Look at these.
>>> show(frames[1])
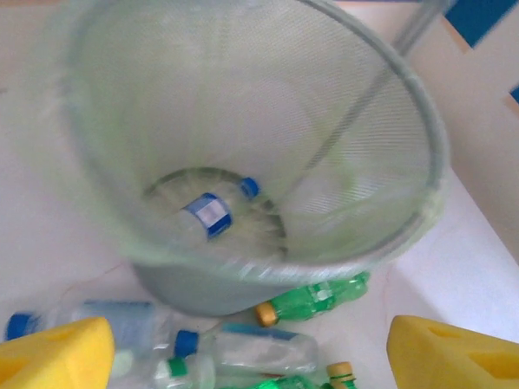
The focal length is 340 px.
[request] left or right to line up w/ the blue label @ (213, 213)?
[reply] Left.
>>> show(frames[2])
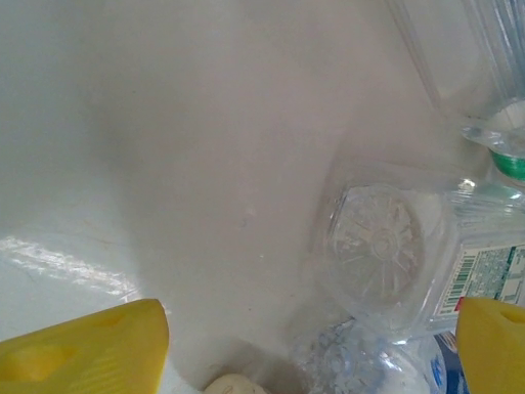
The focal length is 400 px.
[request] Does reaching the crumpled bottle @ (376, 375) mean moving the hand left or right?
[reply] Right.
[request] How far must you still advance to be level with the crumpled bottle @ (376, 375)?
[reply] Roughly 4.5 cm.
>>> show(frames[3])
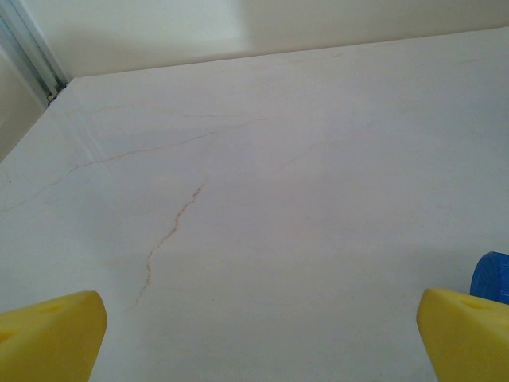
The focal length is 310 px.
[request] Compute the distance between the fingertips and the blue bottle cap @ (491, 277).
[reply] Roughly 10.1 cm.
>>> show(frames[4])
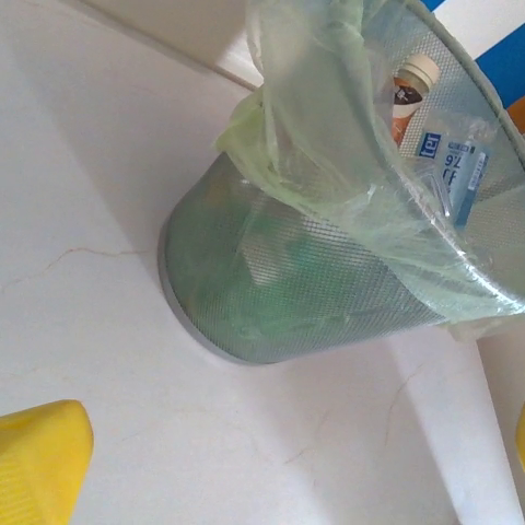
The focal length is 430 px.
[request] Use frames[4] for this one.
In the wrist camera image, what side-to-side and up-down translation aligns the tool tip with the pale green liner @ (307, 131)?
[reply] 0.3 cm right, 3.4 cm up.
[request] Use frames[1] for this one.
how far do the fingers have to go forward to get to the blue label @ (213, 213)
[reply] Roughly 31.4 cm.
